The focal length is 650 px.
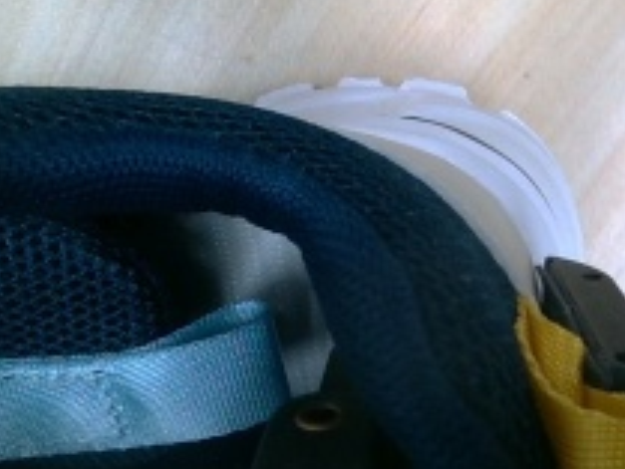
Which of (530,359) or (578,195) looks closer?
(530,359)

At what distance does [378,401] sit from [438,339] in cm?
1.0

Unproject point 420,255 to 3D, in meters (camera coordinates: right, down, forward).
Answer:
(0.013, 0.003, 0.080)

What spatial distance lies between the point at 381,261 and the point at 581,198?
0.099 m

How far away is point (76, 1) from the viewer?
14.9 centimetres

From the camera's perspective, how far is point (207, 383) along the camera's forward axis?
105 millimetres

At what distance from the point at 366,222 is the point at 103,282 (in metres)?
0.043

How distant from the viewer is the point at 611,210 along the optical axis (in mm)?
157

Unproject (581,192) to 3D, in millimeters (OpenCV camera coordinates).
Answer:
(68, -11, 156)

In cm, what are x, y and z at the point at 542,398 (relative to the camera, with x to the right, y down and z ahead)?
(2.6, 1.9, 7.0)

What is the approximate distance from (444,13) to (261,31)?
4.1 cm

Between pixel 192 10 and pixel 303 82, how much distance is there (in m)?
0.027

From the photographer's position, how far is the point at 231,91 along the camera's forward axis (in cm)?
15.3

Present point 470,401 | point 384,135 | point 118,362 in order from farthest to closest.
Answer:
point 384,135 → point 118,362 → point 470,401

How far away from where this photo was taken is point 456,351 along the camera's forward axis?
2.89 inches

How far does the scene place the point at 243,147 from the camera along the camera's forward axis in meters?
0.087

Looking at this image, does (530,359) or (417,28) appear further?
(417,28)

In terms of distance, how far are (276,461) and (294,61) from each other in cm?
10.4

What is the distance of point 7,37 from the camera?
0.150 metres

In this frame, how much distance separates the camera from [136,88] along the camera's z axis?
153 mm

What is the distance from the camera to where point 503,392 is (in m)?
0.072

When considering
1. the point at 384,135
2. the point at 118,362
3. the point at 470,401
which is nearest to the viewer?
the point at 470,401

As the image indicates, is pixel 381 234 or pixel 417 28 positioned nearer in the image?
pixel 381 234
